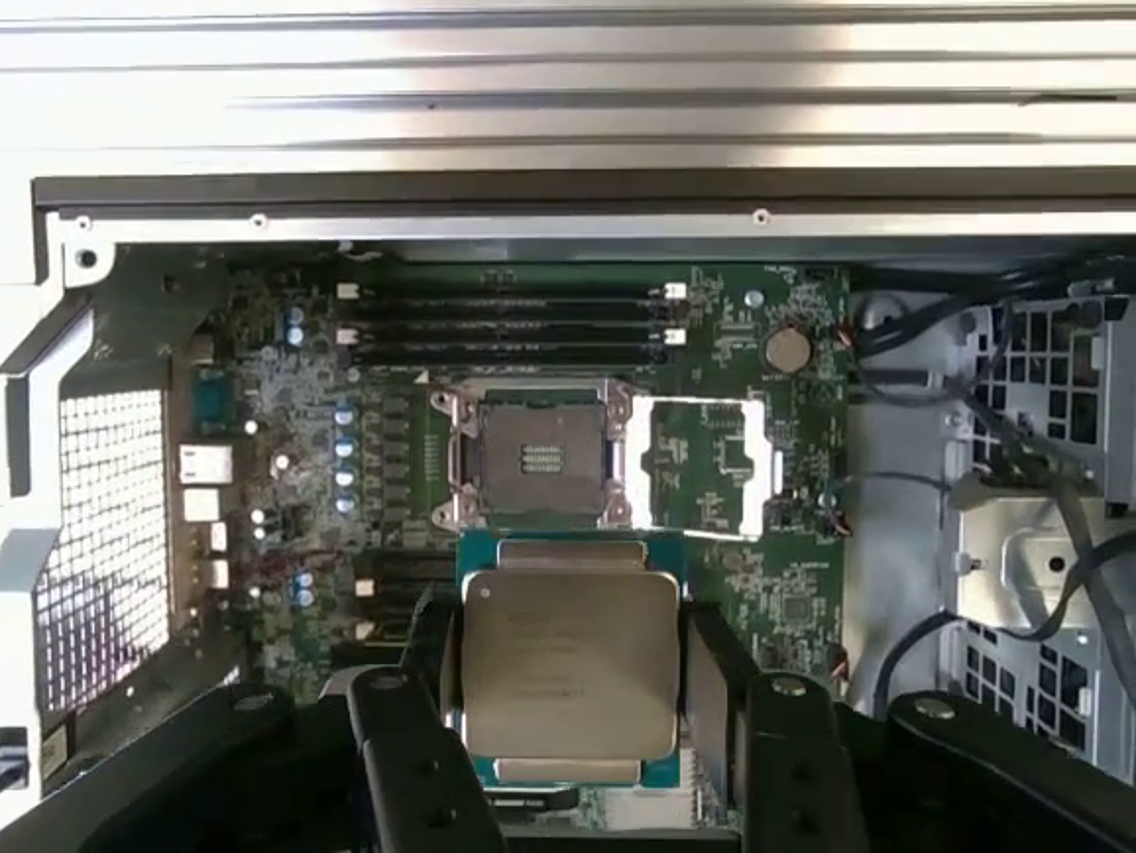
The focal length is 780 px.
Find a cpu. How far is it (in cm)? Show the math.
Pixel: (572, 675)
Edges: (564, 784), (567, 540)
Span in the image = √((567 − 564)² + (784 − 540)²) = 244 px
Physical span ≈ 4.8 cm
Distance = focal length × physical span / span in the image = 780 × 4.8 / 244 = 15.3 cm
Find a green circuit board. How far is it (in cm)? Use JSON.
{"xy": [291, 401], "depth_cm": 36.8}
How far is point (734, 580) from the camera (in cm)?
36.9
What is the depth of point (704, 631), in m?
0.141
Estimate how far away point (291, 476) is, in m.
0.369
